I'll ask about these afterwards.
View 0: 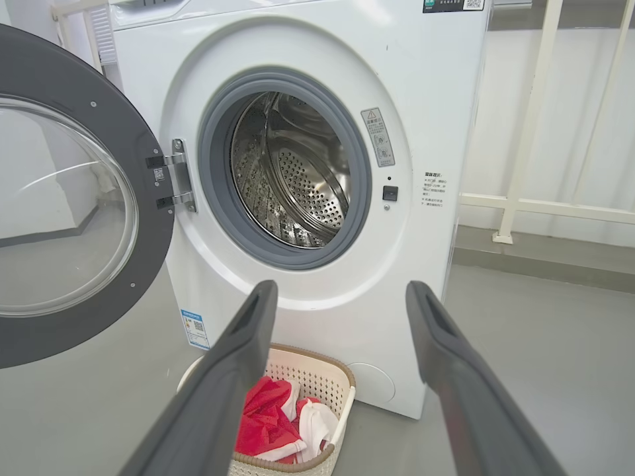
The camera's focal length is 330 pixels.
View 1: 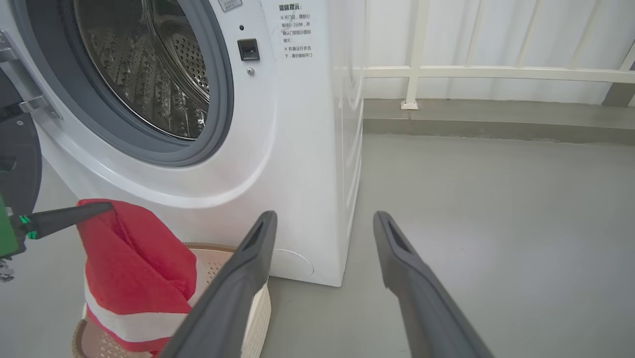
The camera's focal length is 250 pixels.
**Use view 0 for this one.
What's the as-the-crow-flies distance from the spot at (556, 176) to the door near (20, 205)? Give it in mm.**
1427 millimeters.

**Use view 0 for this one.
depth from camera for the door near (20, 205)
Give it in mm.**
414 millimeters.

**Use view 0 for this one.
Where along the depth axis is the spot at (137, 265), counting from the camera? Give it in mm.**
569 millimeters.

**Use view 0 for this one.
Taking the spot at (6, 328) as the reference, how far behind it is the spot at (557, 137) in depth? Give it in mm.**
637 millimeters.

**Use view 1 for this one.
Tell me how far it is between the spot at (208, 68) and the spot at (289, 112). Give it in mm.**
108 millimeters.

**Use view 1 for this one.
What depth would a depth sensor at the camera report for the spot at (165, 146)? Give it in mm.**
423 millimeters.

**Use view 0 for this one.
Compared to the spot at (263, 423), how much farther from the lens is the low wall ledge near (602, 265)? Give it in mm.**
523 millimeters.

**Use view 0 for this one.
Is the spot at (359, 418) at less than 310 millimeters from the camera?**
No.

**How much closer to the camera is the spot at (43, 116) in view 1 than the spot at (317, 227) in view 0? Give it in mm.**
512 millimeters.

